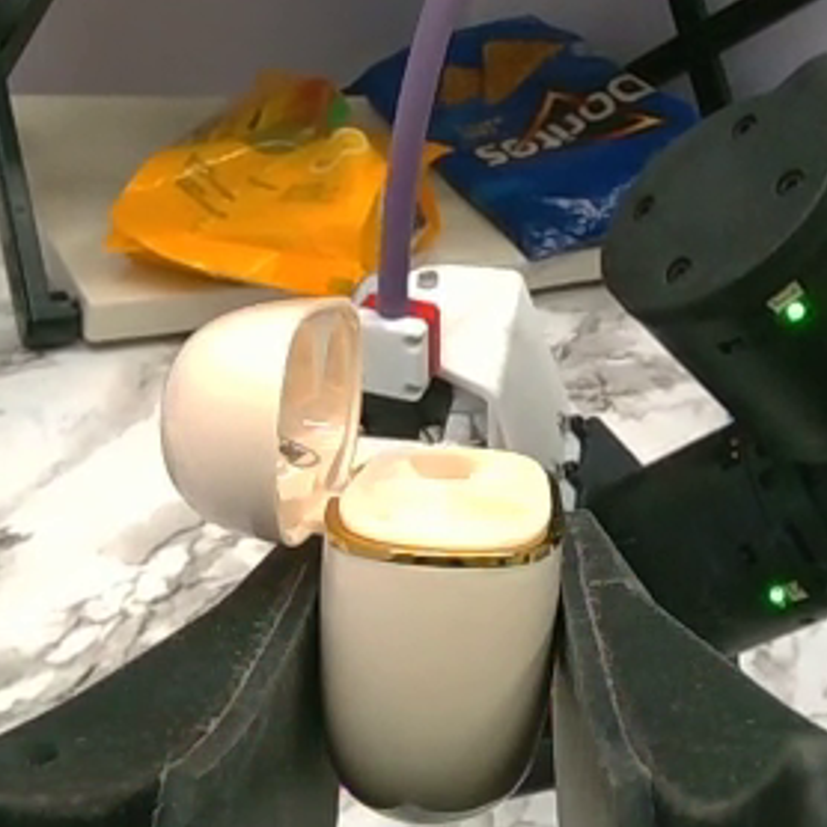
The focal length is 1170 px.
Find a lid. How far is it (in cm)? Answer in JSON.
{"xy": [266, 379], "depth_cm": 11.8}
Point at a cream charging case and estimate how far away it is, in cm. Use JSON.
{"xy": [438, 533], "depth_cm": 10.9}
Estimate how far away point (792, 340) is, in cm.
22.8
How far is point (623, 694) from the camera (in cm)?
8.5
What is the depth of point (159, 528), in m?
0.488
